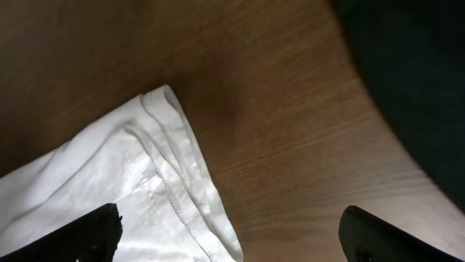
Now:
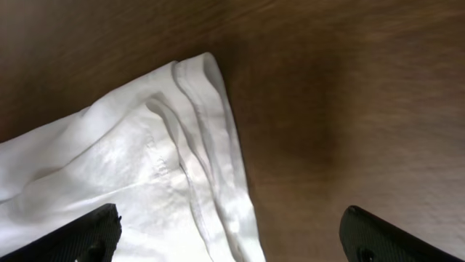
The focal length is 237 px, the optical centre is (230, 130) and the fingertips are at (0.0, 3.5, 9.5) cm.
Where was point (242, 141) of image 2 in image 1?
[200, 144]
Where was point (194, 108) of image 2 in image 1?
[161, 126]
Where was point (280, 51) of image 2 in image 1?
[216, 78]
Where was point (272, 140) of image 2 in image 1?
[221, 138]
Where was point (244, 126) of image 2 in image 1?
[200, 132]
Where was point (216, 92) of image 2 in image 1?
[176, 112]
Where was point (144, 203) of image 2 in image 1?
[130, 212]
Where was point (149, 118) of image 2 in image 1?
[126, 140]
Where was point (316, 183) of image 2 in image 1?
[257, 162]
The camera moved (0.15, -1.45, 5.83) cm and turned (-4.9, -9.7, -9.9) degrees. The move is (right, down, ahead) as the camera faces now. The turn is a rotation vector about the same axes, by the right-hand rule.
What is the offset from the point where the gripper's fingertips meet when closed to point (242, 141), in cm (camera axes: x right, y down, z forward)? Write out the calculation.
Same point in image 1: (200, 144)
Lens distortion: small
Without the rotation = (200, 144) rotated by (4.9, 9.7, 9.9) degrees = (240, 122)
Shift in y = 122 - 141 = -19 px
Pixels from centre = 122 - 130 = -8 px
Depth = (focal length * move down - pixels from centre * move ahead) / shift = (237 * (-1.45) - (-8) * 5.83) / (-19) = (-343.65 - (-46.64)) / (-19) = -297.01 / (-19) = 15.6 cm
Right of the camera = (x - centre x) * depth / focal length = (242 - 230) * 15.6 / 237 = 0.8 cm
Down from the camera = (y - centre y) * depth / focal length = (141 - 130) * 15.6 / 237 = 0.7 cm
From the fingertips = (right, down, depth) - fingertips = (0.8, 0.7, 15.6) - (0.0, 3.5, 9.5) = (0.8, -2.8, 6.1) cm
Would the fingertips close on that exact spot? no
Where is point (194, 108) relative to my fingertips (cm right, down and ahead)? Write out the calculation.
Same point in image 1: (161, 126)
Lens distortion: small, but the shift is too small to rely on once the turn is undone
Depth: about 16.1 cm
Right of the camera = (x - centre x) * depth / focal length = (194 - 230) * 16.1 / 237 = -2.4 cm
Down from the camera = (y - centre y) * depth / focal length = (108 - 130) * 16.1 / 237 = -1.5 cm
From the fingertips = (right, down, depth) - fingertips = (-2.4, -1.5, 16.1) - (0.0, 3.5, 9.5) = (-2.4, -5.0, 6.6) cm
Would the fingertips close on that exact spot? no
